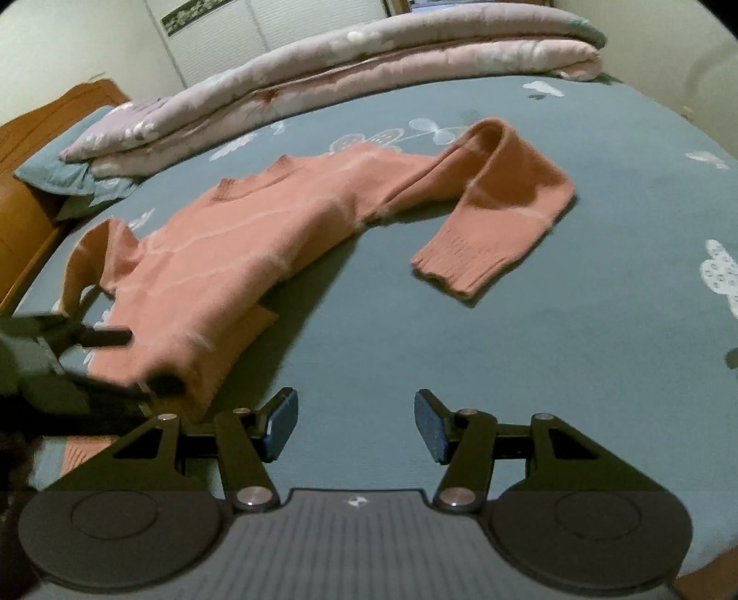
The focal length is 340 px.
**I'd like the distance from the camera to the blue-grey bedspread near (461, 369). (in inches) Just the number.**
9.4

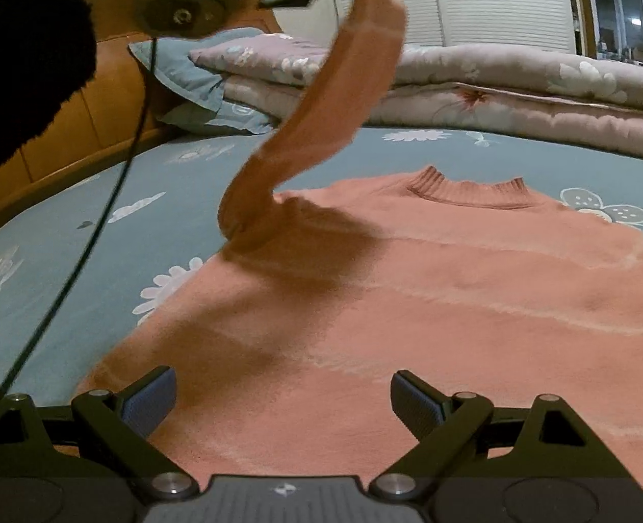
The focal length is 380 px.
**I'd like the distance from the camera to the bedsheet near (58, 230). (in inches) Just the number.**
24.8

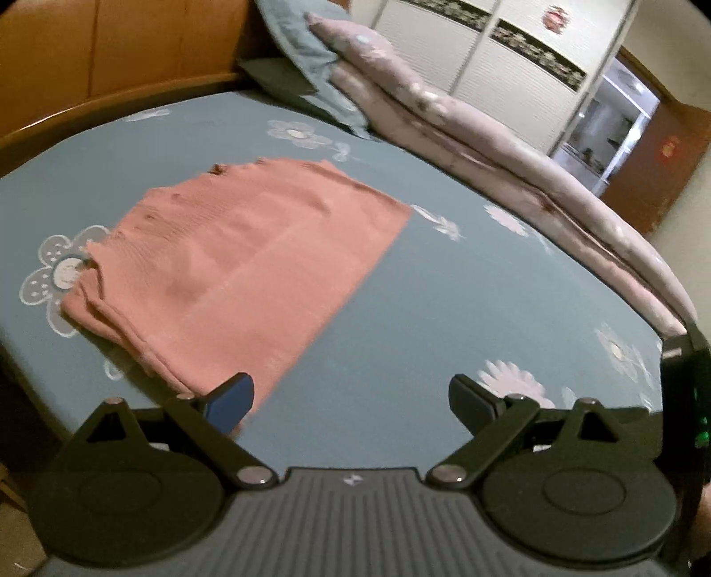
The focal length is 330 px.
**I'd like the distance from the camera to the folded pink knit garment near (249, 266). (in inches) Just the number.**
13.8

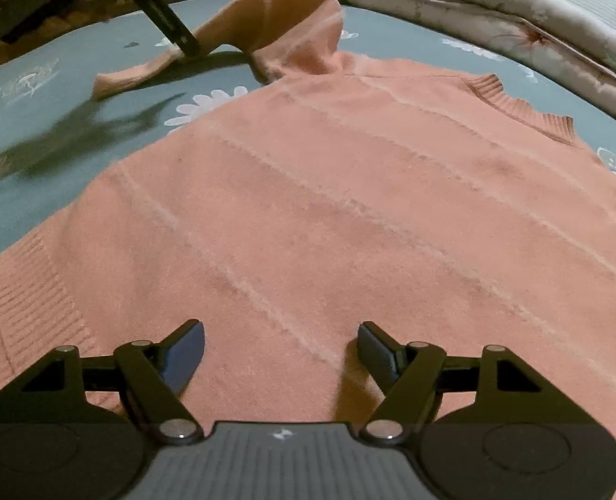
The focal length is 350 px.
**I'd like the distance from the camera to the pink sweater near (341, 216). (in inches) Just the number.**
8.2

